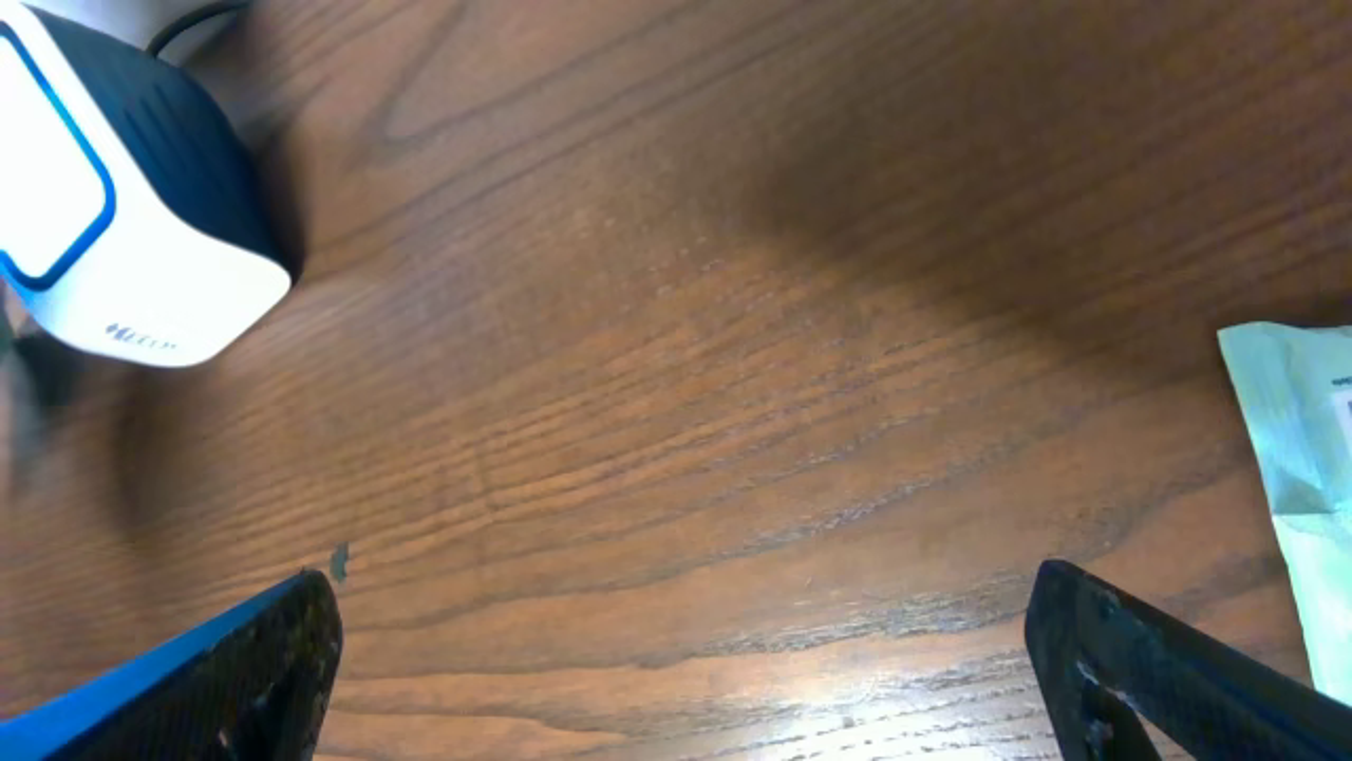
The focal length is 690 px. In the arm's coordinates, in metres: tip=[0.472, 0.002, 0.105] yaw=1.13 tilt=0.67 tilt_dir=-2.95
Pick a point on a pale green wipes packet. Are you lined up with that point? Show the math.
Pale green wipes packet: at (1289, 362)
Where the gripper would land if lowered straight down: (837, 532)
Gap right in the image ≈ 0.101 m
Gap up in the image ≈ 0.044 m
Image right, in the arm's axes = (cos(yaw), sin(yaw)) = (cos(1.13), sin(1.13)) = (0.427, 0.904)
Image up, in the arm's axes = (-sin(yaw), cos(yaw)) = (-0.904, 0.427)
Move = gap right × image right + gap up × image up = 0.101 × (0.427, 0.904) + 0.044 × (-0.904, 0.427) = (0.003, 0.110) m
Goal = tip + move = (0.472, 0.002) + (0.003, 0.110) = (0.475, 0.112) m
Length of the move = √(0.003² + 0.110²) = 0.110 m
Lined up (within 0.02 m)? 0.110 ≥ 0.02, so no
